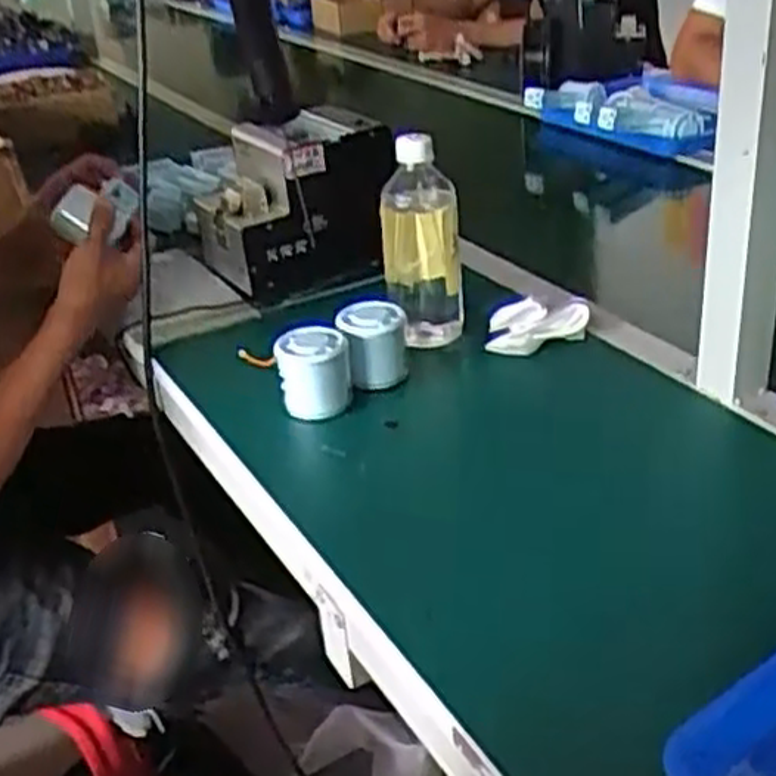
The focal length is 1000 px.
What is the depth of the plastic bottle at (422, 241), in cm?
90.4
